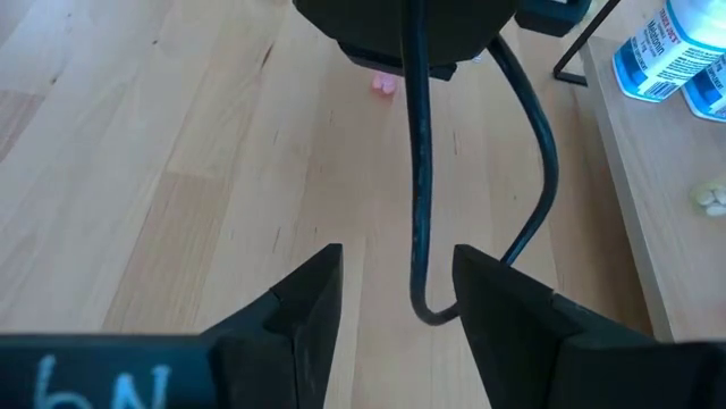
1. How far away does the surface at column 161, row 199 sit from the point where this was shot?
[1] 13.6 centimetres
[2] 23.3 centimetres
[2]
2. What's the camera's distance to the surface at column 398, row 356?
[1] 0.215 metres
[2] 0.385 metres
[1]
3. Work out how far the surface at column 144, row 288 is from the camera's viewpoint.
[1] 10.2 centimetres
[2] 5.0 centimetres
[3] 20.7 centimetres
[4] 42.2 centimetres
[3]
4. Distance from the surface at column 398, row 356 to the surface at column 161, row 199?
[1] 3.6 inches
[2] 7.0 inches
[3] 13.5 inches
[2]
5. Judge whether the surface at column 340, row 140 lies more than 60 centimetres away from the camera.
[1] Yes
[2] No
[2]
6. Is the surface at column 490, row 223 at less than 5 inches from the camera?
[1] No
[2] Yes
[1]
